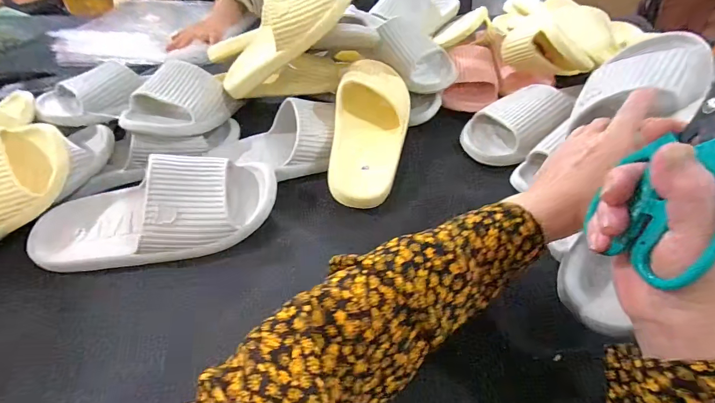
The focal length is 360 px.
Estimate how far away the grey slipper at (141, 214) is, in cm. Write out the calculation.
Edges: (33, 225), (275, 192)
True size parallel to the image plane ≈ 27.0 cm
Size in pixels = √((275 − 33)² + (225 − 192)²) = 244 px
Distance from the camera = focal length × true size ÷ size in pixels = 360 × 27.0 ÷ 244 = 39.8 cm
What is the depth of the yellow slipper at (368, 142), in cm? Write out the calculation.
Edges: (377, 60), (361, 208)
True size parallel to the image plane ≈ 19.6 cm
Size in pixels = √((377 − 361)² + (208 − 60)²) = 149 px
Distance from the camera = focal length × true size ÷ size in pixels = 360 × 19.6 ÷ 149 = 47.4 cm
